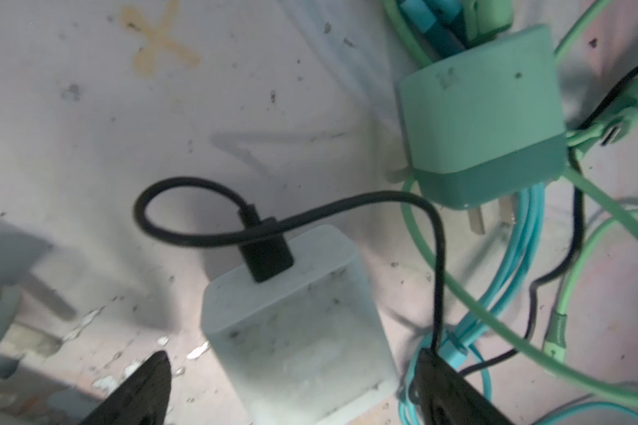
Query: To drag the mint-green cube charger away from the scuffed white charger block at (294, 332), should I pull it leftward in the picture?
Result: No
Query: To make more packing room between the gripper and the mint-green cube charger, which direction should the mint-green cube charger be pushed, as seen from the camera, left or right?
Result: Right
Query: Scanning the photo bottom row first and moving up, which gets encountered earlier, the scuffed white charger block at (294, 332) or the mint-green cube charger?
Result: The scuffed white charger block
